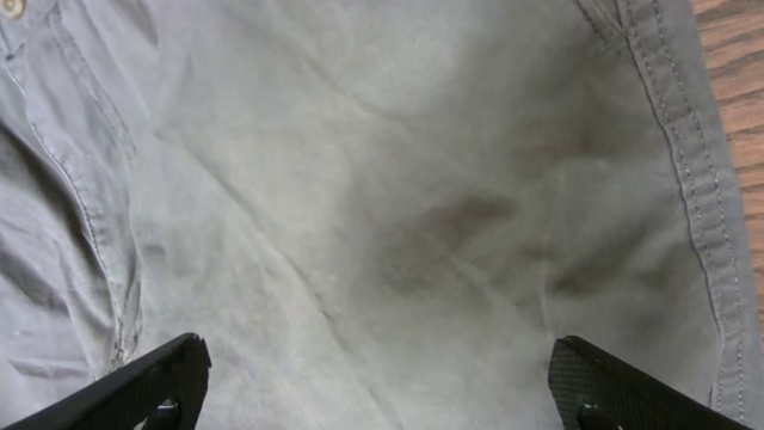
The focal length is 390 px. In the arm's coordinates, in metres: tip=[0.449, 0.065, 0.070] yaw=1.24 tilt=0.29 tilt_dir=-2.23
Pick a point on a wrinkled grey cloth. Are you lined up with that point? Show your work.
Wrinkled grey cloth: at (386, 190)
Where the gripper would land: (428, 238)
Error right in the image ≈ -0.019 m
Error up in the image ≈ 0.019 m
Image right, in the arm's axes = (cos(yaw), sin(yaw)) = (cos(1.24), sin(1.24)) = (0.325, 0.946)
Image up, in the arm's axes = (-sin(yaw), cos(yaw)) = (-0.946, 0.325)
Move = error right × image right + error up × image up = -0.019 × (0.325, 0.946) + 0.019 × (-0.946, 0.325) = (-0.024, -0.012) m
Goal = tip + move = (0.449, 0.065) + (-0.024, -0.012) = (0.425, 0.053) m
Distance to move = √((-0.024)² + (-0.012)²) = 0.027 m
Lined up (within 0.02 m)? 0.027 ≥ 0.02, so no
